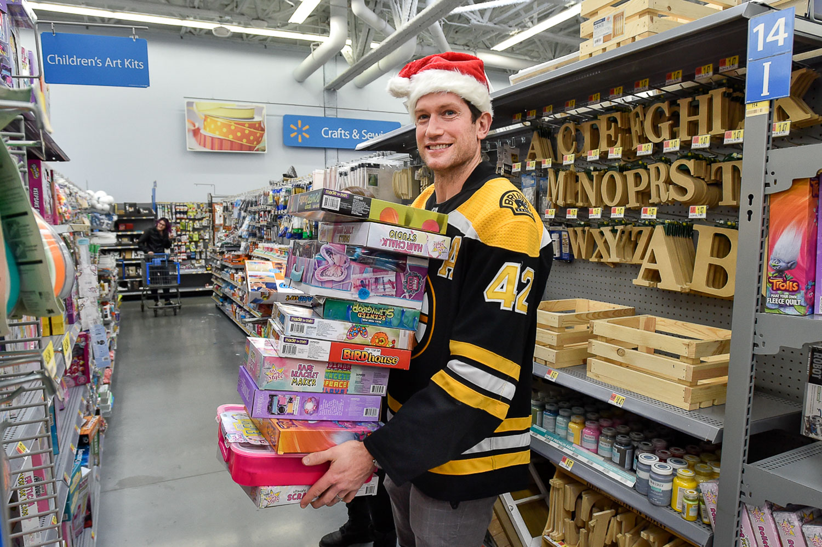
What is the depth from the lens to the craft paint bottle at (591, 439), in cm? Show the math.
Opposite edges: (593, 420), (588, 449)
Actual size across the line of sight ~ 13.5 cm
Size in the image = sqrt((593 - 588)**2 + (449 - 420)**2) = 29 px
Focal length ~ 530 px
Depth = focal length * actual size / size in the image = 530 * 13.5 / 29 = 246.7 cm
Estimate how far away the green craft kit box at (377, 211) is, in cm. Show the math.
Opposite edges: (288, 201), (448, 218)
Actual size across the line of sight ~ 38.2 cm
Size in the image = sqrt((448 - 288)**2 + (218 - 201)**2) = 161 px
Depth = focal length * actual size / size in the image = 530 * 38.2 / 161 = 125.8 cm
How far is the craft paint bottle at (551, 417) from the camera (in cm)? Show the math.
Opposite edges: (554, 403), (548, 431)
Actual size across the line of sight ~ 14.2 cm
Size in the image = sqrt((554 - 548)**2 + (431 - 403)**2) = 29 px
Depth = focal length * actual size / size in the image = 530 * 14.2 / 29 = 259.5 cm
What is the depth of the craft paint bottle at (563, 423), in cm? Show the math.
Opposite edges: (566, 408), (560, 437)
Actual size across the line of sight ~ 14.5 cm
Size in the image = sqrt((566 - 560)**2 + (437 - 408)**2) = 30 px
Depth = focal length * actual size / size in the image = 530 * 14.5 / 30 = 256.2 cm
